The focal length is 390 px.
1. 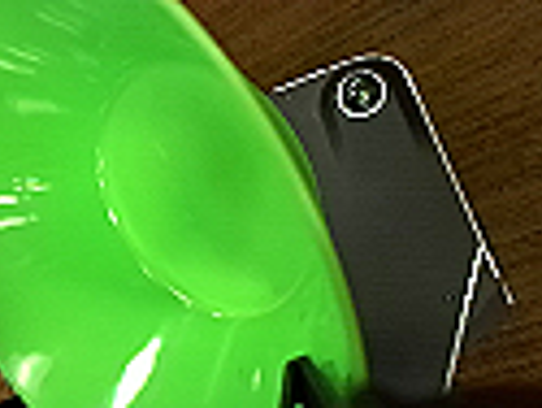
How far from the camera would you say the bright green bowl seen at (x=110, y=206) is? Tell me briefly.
18.9 centimetres, roughly.

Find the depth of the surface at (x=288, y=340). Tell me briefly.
It's roughly 15.1 centimetres from the lens.

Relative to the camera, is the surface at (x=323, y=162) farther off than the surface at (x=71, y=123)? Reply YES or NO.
YES

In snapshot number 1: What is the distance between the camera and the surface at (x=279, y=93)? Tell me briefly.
Maybe 50.4 centimetres.

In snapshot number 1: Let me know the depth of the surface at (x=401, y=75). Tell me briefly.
It's 45.3 centimetres away.

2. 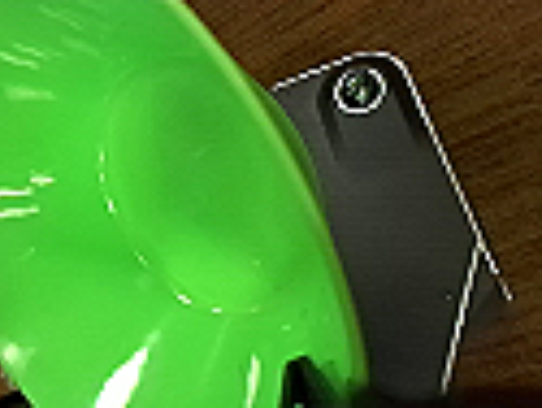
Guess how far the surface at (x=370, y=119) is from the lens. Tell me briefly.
That's 44.4 centimetres.

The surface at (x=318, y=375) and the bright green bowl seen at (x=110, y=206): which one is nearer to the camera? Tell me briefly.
Pretty sure it's the surface at (x=318, y=375).

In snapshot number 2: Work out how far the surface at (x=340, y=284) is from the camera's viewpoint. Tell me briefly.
Somewhere near 10.1 centimetres.

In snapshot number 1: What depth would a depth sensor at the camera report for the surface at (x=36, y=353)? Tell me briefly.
Roughly 17.4 centimetres.

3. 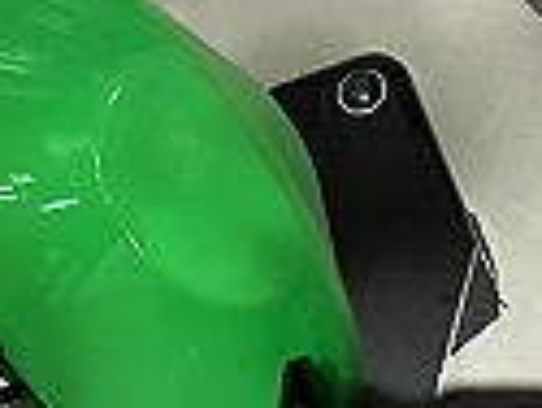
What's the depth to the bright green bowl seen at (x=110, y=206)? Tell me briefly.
Depth: 19.8 centimetres.

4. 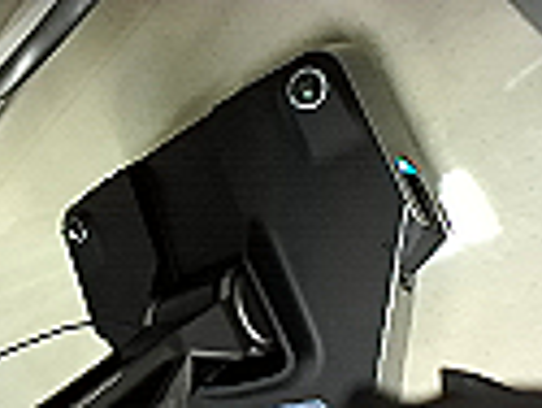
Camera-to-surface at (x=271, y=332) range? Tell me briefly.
It's 55.1 centimetres away.

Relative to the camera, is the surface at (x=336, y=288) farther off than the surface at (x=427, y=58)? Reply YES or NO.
NO

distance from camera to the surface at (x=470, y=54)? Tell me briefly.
The camera is 70.4 centimetres from the surface at (x=470, y=54).

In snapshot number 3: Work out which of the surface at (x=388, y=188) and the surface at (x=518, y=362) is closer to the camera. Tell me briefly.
The surface at (x=388, y=188) is nearer the lens.

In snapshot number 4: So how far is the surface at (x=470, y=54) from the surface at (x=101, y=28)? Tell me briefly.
roughly 86.4 centimetres

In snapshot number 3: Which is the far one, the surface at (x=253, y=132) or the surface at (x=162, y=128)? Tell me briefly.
The surface at (x=162, y=128) is the more distant one.

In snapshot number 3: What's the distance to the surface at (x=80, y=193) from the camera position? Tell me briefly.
Approximately 19.8 centimetres.

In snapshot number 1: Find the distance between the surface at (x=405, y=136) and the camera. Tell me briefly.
Approximately 43.2 centimetres.

